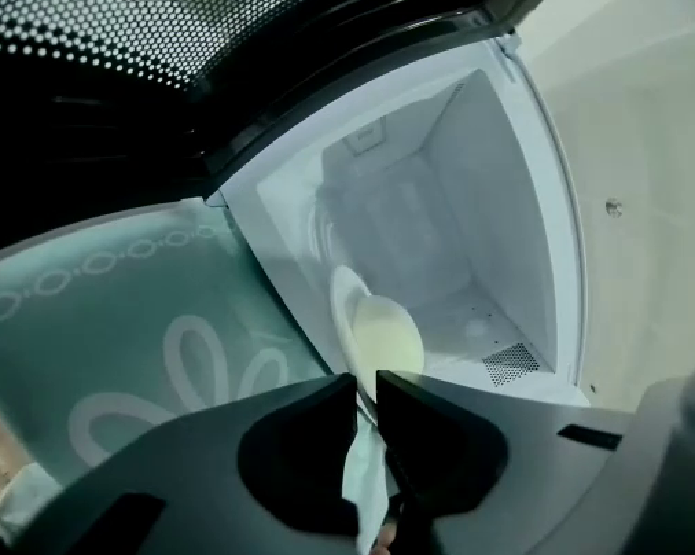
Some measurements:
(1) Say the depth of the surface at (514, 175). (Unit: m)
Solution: 0.12 m
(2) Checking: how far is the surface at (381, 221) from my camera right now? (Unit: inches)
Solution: 15 in
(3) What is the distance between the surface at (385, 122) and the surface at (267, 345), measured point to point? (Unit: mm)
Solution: 254 mm
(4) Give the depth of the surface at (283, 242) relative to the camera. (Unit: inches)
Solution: 6 in
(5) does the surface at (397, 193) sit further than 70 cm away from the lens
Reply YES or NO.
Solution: NO
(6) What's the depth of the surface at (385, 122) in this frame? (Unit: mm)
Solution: 199 mm
